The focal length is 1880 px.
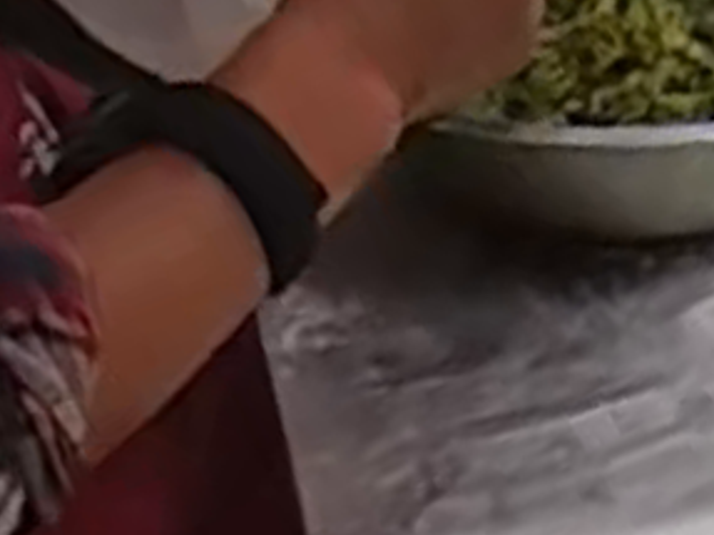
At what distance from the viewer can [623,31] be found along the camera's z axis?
0.72 m

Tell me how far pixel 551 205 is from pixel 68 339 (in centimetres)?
22.5

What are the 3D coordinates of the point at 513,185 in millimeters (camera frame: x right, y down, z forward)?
(53, -28, 633)

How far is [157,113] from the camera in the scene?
1.816 feet

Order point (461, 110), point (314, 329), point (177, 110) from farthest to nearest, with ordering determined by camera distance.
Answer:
point (314, 329)
point (461, 110)
point (177, 110)

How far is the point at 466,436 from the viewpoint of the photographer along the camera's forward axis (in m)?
0.62

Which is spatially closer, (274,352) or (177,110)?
(177,110)

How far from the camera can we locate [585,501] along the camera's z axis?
59.3 cm

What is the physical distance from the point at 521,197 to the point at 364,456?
10.3 cm

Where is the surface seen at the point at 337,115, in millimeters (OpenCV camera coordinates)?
(-6, -50, 618)

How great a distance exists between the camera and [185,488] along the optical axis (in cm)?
72.2

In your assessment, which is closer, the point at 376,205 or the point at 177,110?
the point at 177,110

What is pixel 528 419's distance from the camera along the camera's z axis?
624 mm

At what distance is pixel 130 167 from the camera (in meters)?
0.53

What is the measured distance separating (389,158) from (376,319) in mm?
83

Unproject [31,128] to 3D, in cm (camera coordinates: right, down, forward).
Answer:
(-12.2, -5.3, 72.2)

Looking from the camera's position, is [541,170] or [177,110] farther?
[541,170]

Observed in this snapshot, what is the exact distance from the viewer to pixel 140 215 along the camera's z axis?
0.53 metres

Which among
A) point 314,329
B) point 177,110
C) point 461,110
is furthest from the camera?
point 314,329

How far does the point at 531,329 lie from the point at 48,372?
0.22m

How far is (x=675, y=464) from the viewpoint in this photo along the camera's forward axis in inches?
23.61

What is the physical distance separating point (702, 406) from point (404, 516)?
0.11 metres

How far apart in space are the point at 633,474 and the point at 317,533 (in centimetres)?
10.2
